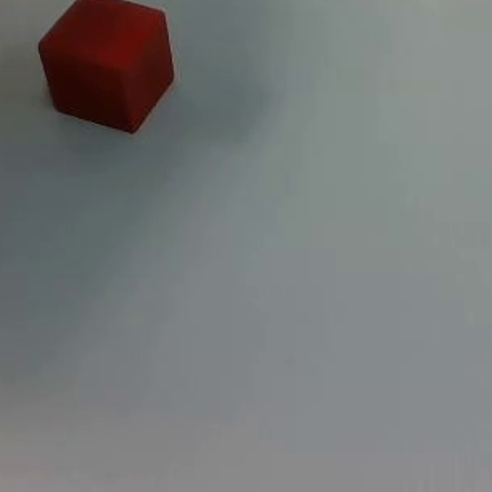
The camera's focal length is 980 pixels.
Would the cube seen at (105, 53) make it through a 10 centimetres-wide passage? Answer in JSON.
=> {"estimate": true}
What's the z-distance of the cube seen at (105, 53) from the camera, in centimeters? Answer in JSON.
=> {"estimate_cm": 49.6}
